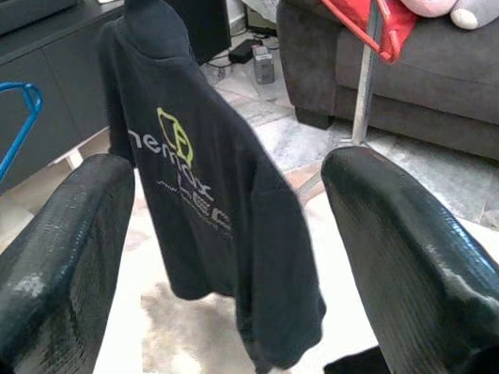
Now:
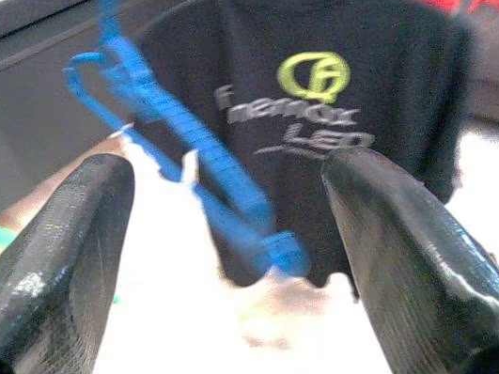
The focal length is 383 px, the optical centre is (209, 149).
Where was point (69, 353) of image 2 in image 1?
on the gripper
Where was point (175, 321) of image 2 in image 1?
[106, 357]
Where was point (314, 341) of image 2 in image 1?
out of view
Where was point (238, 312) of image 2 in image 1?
[171, 347]
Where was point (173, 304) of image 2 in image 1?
[106, 339]
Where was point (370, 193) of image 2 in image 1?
on the gripper
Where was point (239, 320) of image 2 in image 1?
[171, 356]
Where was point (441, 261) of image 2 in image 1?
on the gripper
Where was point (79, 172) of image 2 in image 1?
on the gripper
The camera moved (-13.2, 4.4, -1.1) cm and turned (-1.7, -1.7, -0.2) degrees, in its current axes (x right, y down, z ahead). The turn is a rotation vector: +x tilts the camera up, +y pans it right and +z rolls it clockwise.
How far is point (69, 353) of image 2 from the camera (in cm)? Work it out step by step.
In image 1: it moves with the camera, so can't triangulate
Depth ≈ 6.3 cm
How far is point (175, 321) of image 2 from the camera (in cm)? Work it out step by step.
In image 1: (106, 357)
Lens distortion: small
Corrected for the turn = (106, 357) rotated by (1.7, 1.7, 0.2) degrees = (119, 341)
Shift in x = 119 − 175 = -56 px
Pixels from centre = 119 − 209 = -90 px
Depth = (focal length × move right − pixels from centre × move ahead) / shift = (383 × (-13.2) − (-90) × (-1.1)) / (-56) = (-5055.6 − 99) / (-56) = -5154.6 / (-56) = 92.0 cm
